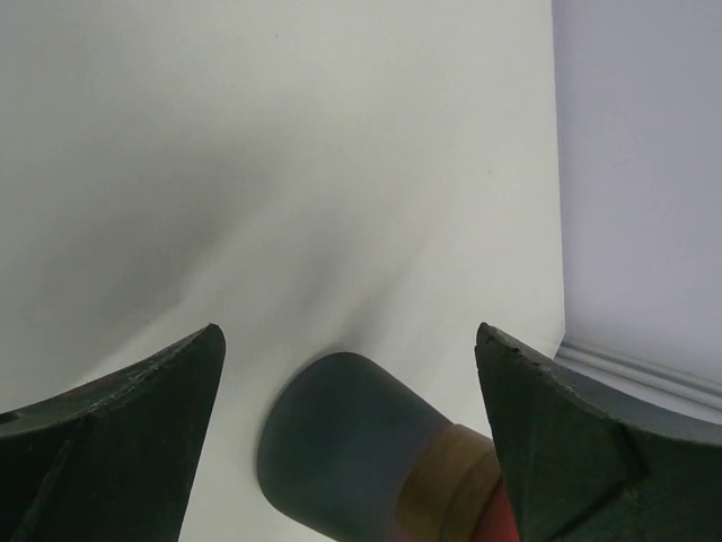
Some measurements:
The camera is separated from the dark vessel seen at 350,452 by 19 cm.
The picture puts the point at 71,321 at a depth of 13 cm.
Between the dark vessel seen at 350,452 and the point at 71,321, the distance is 12 cm.
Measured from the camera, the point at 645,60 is 35 cm away.
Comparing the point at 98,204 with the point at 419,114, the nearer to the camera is the point at 98,204.
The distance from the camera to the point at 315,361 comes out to 23 cm.
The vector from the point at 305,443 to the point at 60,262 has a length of 13 cm.
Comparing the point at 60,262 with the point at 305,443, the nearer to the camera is the point at 60,262.
